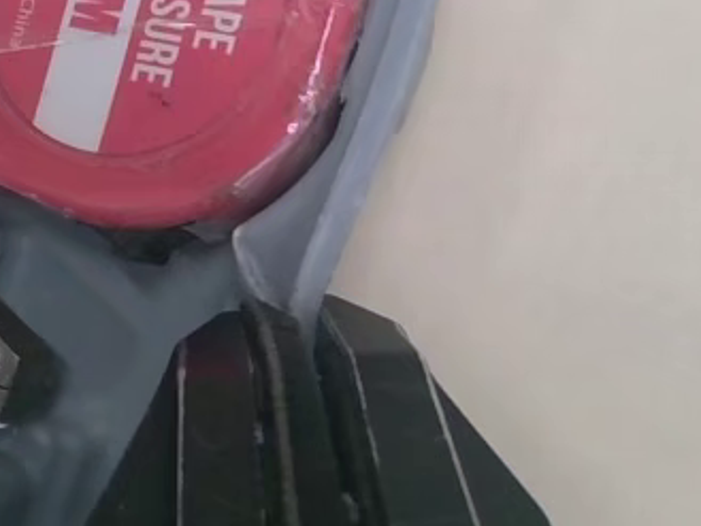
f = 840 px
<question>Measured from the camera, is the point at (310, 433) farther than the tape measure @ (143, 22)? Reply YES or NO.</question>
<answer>NO.</answer>
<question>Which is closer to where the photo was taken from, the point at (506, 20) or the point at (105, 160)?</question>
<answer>point at (105, 160)</answer>
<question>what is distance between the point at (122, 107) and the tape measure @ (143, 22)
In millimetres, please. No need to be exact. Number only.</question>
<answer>10</answer>
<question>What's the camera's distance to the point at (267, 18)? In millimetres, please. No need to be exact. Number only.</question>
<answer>92</answer>
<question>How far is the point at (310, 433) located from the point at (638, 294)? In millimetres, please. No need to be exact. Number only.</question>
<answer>54</answer>
